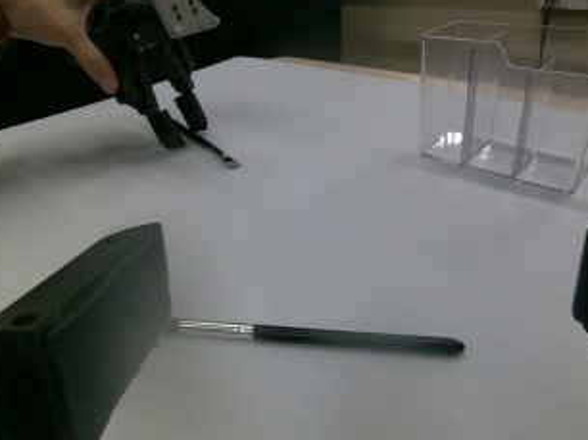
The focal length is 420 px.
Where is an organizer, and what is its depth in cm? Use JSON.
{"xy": [517, 79], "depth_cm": 28.2}
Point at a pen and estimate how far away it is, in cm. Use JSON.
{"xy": [398, 342], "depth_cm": 20.1}
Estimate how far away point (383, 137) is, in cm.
40.5
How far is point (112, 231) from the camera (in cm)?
30.6
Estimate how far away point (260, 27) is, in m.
1.25
